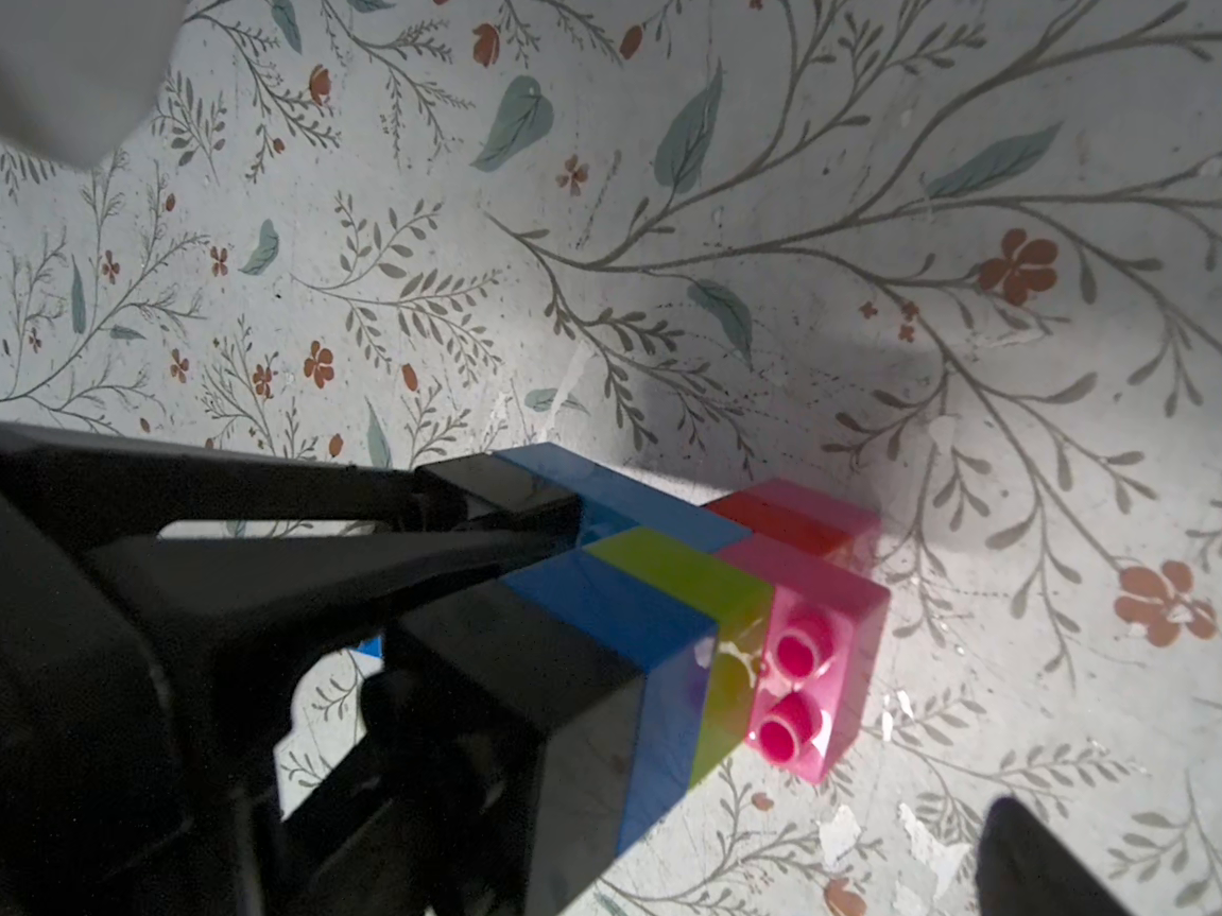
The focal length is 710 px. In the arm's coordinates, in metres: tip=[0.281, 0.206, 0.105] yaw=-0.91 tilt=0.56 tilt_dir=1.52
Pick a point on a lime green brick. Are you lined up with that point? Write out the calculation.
Lime green brick: pixel (727, 589)
Going straight down, the gripper lands at: (806, 713)
Offset right in the image ≈ -0.012 m
Offset up in the image ≈ 0.022 m
Image right, in the arm's axes = (cos(yaw), sin(yaw)) = (cos(-0.91), sin(-0.91)) = (0.614, -0.790)
Image up, in the arm's axes = (-sin(yaw), cos(yaw)) = (0.790, 0.614)
Move = offset right · image right + offset up · image up = -0.012 · (0.614, -0.790) + 0.022 · (0.790, 0.614) = (0.010, 0.023) m
Target = tip + move = (0.281, 0.206) + (0.010, 0.023) = (0.291, 0.229) m
Length of the move = √(0.010² + 0.023²) = 0.025 m
Lined up (within 0.02 m)? 0.025 ≥ 0.02, so no
